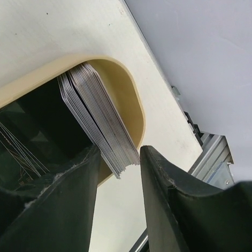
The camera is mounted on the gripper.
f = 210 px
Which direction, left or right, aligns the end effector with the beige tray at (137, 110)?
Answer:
right
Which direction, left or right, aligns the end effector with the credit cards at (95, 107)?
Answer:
left
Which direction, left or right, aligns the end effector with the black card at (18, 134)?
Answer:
left
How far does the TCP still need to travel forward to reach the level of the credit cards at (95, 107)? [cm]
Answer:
2
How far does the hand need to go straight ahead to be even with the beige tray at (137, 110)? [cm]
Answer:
4
